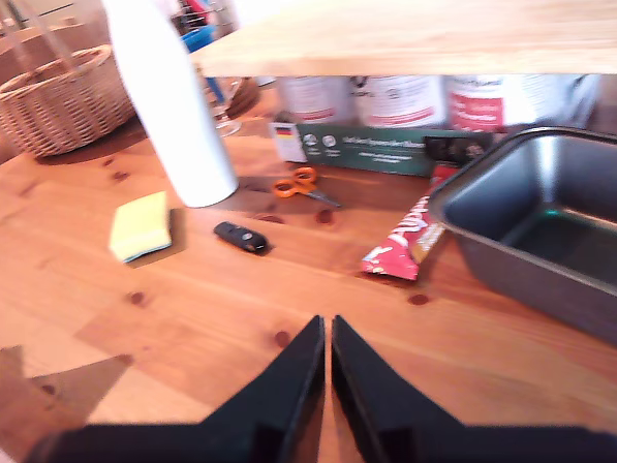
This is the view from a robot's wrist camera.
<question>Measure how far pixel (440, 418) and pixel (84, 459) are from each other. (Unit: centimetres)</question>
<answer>5.5 cm</answer>
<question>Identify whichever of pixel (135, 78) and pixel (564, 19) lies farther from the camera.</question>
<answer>pixel (135, 78)</answer>
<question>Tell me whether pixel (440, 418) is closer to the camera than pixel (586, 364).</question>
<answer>yes</answer>
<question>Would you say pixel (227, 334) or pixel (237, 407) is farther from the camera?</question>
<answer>pixel (227, 334)</answer>
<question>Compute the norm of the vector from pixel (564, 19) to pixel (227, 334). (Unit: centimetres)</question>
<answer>34.8 cm</answer>
